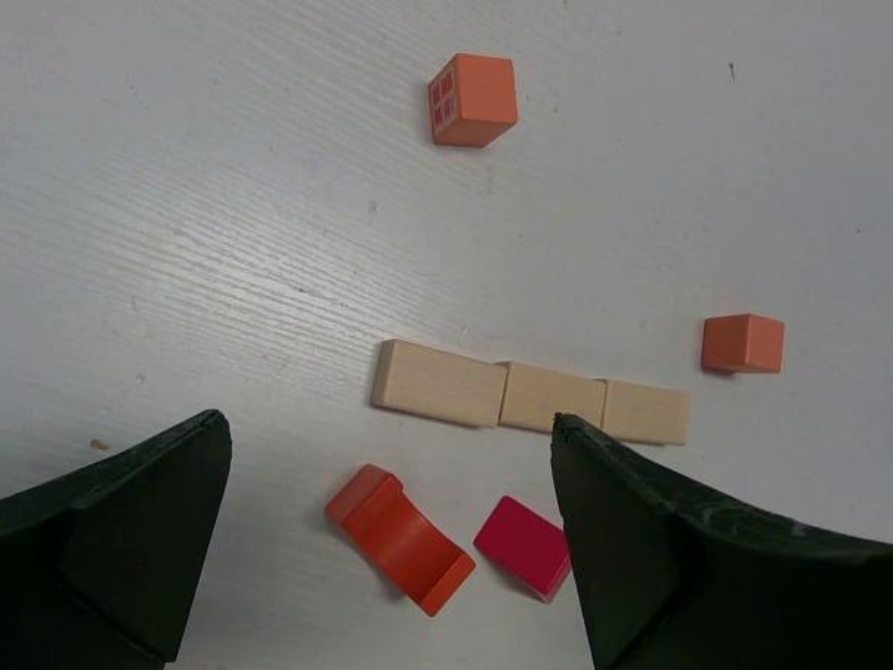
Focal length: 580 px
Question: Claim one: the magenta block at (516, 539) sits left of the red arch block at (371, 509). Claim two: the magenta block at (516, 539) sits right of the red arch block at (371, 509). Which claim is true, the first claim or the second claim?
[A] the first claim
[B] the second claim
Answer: B

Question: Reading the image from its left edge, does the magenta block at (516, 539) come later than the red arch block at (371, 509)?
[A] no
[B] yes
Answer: B

